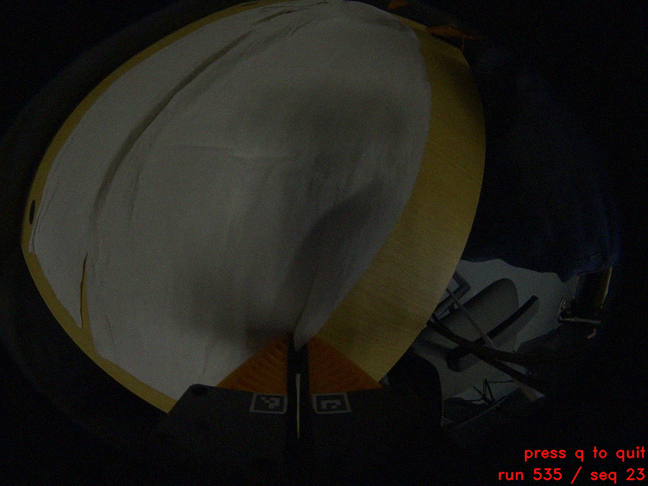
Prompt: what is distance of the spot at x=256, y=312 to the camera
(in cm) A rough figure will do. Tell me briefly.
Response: Somewhere near 12 cm.

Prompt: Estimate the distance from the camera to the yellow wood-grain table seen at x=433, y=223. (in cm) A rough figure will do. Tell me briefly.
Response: That's 13 cm.

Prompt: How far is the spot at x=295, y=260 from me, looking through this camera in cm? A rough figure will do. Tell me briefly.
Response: About 12 cm.

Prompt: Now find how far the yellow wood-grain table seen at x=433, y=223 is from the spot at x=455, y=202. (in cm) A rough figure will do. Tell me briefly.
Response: My estimate is 3 cm.

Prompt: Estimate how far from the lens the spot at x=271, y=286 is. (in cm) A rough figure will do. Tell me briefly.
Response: I'd estimate 12 cm.

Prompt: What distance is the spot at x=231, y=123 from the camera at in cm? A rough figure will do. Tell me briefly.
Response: Roughly 11 cm from the viewpoint.

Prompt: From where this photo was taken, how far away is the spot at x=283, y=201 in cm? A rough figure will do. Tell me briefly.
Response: Maybe 12 cm.

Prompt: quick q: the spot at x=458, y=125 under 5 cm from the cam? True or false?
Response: False.

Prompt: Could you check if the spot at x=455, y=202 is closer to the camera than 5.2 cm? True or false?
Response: False.

